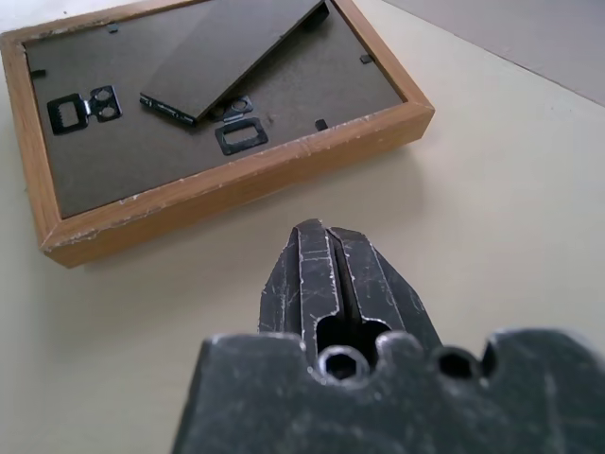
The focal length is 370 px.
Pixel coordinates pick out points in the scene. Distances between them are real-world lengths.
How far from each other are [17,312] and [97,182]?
2.32 inches

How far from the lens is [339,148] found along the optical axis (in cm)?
16.0

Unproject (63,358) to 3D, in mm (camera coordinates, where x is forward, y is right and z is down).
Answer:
(135, -86, 48)

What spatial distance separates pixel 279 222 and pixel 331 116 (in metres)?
0.052

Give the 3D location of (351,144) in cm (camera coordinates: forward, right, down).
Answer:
(16.1, 2.3, -3.6)

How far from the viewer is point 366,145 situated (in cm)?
16.7

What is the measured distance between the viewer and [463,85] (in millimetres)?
206

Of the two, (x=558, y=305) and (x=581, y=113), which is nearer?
(x=558, y=305)

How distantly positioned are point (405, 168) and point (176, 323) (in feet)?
0.406

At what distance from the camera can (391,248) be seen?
0.161m

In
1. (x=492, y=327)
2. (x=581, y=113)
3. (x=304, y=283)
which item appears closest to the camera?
(x=304, y=283)

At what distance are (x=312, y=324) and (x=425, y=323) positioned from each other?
2.0 centimetres

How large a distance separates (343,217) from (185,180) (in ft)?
0.225

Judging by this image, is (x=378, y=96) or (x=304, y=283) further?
(x=378, y=96)

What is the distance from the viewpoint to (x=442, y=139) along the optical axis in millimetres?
189

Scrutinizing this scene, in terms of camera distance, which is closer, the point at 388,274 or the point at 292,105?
the point at 388,274

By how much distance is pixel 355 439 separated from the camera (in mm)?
40

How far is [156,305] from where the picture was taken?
5.74 inches

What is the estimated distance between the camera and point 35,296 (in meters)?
0.146

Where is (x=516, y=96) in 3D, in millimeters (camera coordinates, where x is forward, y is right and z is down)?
(204, 121, -72)

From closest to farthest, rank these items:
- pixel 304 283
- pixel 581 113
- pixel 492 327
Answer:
1. pixel 304 283
2. pixel 492 327
3. pixel 581 113

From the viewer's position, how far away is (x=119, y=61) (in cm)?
17.6

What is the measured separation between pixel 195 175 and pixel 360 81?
90mm
